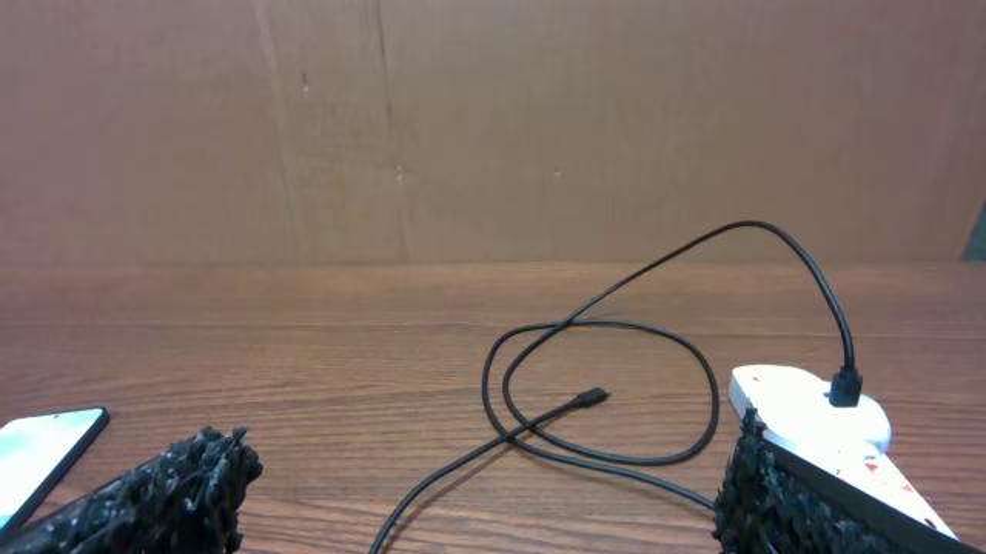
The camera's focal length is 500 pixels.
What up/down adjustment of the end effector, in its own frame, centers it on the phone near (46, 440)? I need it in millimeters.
It's 193 mm down.
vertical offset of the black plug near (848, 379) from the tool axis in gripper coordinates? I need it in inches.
It's 3.9 in down.
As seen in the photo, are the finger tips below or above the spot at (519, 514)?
In the photo, the finger tips are above the spot at (519, 514).
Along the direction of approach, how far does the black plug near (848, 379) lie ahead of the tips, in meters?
Approximately 0.160 m.
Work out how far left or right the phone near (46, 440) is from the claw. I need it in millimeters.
Approximately 329 mm left.
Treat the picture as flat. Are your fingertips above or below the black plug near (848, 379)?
The fingertips appear below the black plug near (848, 379) in the picture.
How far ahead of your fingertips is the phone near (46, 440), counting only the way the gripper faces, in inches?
8.2 in or so.
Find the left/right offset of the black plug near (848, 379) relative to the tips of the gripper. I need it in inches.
That's 7.9 in right.
